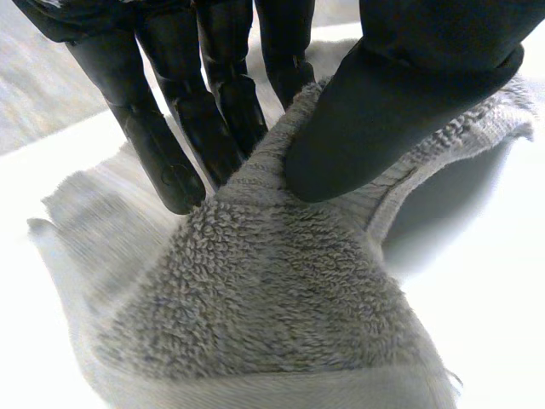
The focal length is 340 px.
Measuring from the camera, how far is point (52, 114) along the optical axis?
0.618 m

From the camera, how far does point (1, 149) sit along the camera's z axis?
58.1 centimetres

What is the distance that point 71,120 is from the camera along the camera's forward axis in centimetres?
64.1

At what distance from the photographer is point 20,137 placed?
1.953 ft

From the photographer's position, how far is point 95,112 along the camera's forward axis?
26.03 inches

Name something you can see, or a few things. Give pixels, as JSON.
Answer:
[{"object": "towel", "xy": [272, 307]}]
